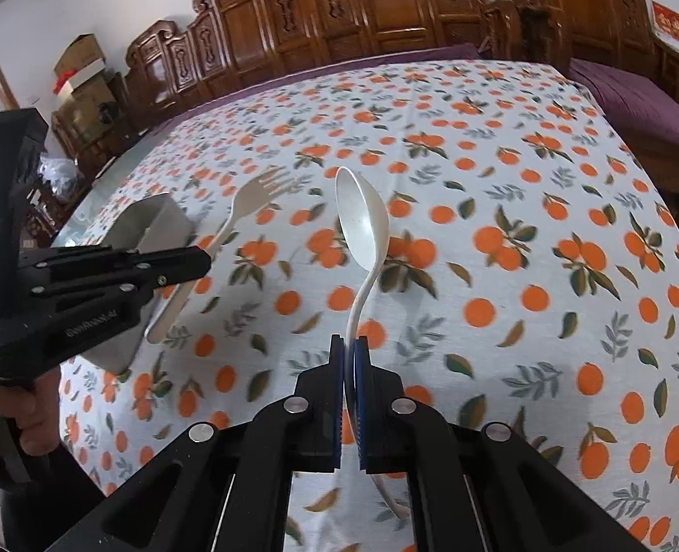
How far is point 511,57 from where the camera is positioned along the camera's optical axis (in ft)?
1.56

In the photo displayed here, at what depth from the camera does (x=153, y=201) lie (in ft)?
1.08

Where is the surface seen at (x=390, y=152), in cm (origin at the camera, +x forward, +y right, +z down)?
(31.2, 5.6, -13.6)

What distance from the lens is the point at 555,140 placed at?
257 mm

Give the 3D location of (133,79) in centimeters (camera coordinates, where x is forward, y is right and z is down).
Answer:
(134.9, -139.8, -129.9)

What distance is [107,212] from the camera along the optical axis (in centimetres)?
53.1

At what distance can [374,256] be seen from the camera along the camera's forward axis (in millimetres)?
154

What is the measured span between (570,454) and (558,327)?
0.269 ft

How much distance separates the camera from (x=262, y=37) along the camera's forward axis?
1.05 m

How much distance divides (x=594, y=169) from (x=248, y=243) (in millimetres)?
368

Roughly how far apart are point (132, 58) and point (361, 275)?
220.2cm

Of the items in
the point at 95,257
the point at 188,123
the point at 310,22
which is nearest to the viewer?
the point at 95,257

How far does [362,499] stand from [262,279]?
0.611 ft

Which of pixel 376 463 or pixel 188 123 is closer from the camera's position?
pixel 376 463

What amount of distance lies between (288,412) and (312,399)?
10 mm

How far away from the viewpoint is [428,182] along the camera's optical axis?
0.875ft

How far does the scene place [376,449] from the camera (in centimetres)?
6.8

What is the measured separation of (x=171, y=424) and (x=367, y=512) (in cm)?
16.1

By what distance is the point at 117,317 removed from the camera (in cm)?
10.5

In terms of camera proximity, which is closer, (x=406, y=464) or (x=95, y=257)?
(x=406, y=464)

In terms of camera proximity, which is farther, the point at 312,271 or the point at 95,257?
the point at 312,271

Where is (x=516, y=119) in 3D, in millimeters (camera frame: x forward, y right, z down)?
(296, 222, -196)

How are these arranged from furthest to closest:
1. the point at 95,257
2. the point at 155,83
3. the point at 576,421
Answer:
the point at 155,83, the point at 95,257, the point at 576,421
